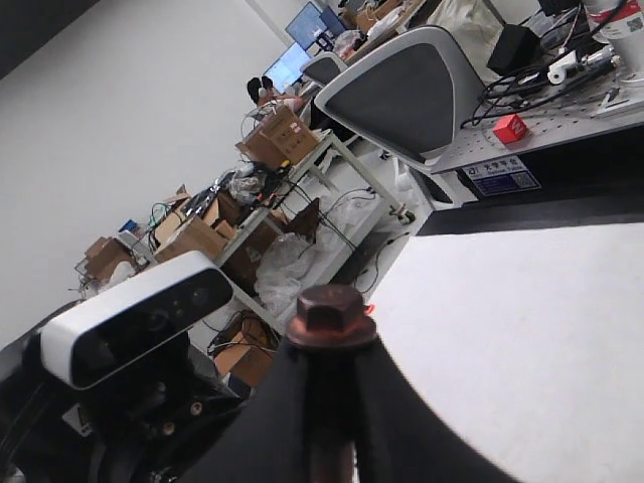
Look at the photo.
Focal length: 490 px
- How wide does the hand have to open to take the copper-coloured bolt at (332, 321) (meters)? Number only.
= 0.016
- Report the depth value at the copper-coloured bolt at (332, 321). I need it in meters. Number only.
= 0.103
